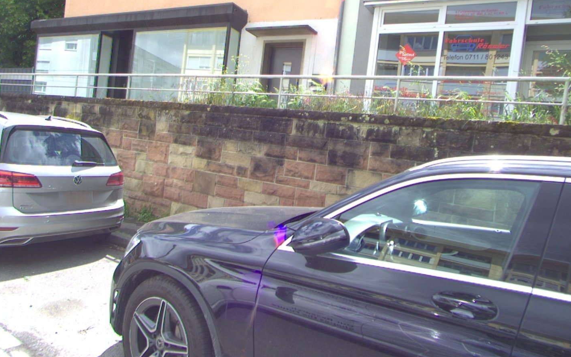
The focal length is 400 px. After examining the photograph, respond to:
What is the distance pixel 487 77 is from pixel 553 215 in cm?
317

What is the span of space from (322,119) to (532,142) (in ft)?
7.07

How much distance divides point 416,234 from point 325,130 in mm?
2173

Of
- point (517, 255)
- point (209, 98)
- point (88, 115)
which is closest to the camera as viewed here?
point (517, 255)

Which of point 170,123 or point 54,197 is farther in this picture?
point 170,123

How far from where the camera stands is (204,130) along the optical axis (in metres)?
5.68

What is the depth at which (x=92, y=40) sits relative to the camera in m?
12.5

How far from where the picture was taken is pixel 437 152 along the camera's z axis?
13.4ft

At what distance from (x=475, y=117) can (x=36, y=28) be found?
14891 millimetres

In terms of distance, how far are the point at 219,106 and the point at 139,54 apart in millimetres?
7086

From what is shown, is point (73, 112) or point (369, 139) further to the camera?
point (73, 112)

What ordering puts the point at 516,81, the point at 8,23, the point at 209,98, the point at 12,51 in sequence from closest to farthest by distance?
1. the point at 516,81
2. the point at 209,98
3. the point at 8,23
4. the point at 12,51

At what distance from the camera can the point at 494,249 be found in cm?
290

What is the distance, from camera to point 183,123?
5.95 m

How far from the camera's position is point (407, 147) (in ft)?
13.9

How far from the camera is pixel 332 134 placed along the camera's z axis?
4.64m

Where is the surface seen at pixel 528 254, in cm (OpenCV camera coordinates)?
(167, 50, 273)

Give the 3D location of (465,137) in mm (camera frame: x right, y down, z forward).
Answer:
(1793, -396, 3943)

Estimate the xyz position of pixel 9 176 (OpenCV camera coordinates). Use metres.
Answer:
(-2.77, -0.02, 4.01)

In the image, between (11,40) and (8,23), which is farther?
(11,40)

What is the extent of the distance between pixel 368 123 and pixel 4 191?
382 cm

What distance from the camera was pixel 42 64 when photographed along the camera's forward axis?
1366 centimetres

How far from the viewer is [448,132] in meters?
4.05
